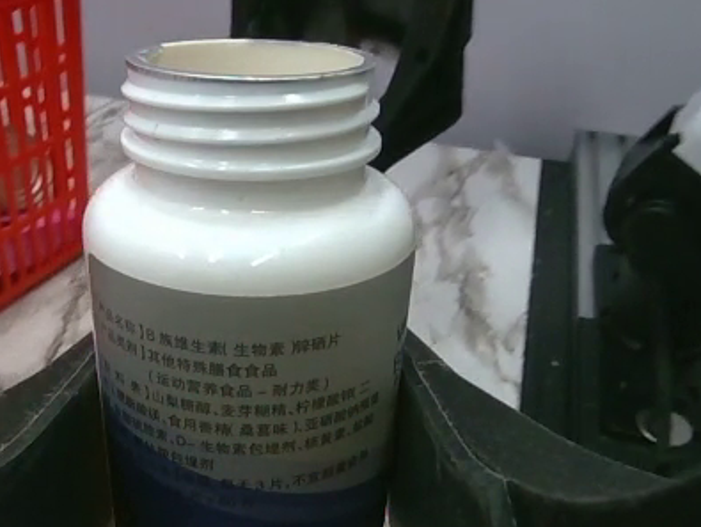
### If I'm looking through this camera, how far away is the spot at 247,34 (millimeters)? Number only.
379

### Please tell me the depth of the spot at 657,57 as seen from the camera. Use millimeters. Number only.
686

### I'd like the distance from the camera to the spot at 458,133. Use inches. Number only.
30.7

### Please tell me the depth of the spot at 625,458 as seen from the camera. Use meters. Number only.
0.419

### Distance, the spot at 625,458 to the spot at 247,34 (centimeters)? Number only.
32.5

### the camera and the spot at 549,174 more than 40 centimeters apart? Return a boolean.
True

